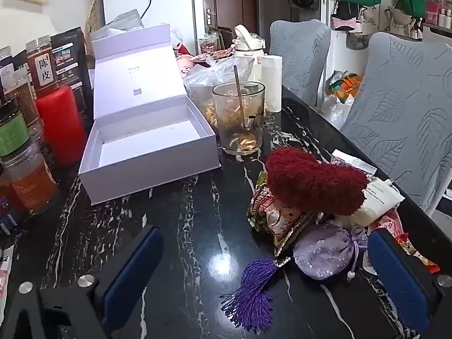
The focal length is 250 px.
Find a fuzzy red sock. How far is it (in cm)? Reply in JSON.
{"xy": [310, 185], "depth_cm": 21.4}
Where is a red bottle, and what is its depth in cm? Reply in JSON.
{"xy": [65, 136], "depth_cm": 37.9}
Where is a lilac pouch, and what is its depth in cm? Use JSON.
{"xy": [325, 249], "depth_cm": 22.0}
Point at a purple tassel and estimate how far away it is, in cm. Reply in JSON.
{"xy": [247, 307], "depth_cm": 19.6}
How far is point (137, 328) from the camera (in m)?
0.172
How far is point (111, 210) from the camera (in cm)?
30.8
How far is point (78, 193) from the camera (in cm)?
33.3
